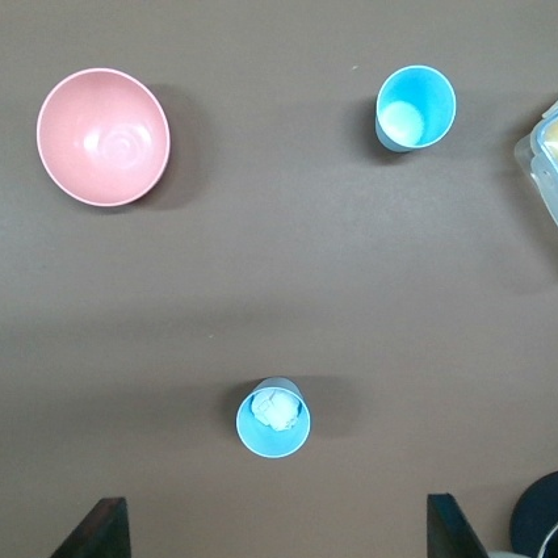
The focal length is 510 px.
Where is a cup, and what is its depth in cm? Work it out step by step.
Position in the image: (416, 99)
Edge pixels: (416, 66), (416, 149)
Size in the image = 149 - 66 = 83 px
Physical size ≈ 8.8 cm
Distance from the camera = focal length * physical size / size in the image = 510 * 8.8 / 83 = 54.1 cm
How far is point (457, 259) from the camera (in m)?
0.582
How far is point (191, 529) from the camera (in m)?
0.626
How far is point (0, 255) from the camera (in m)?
0.576
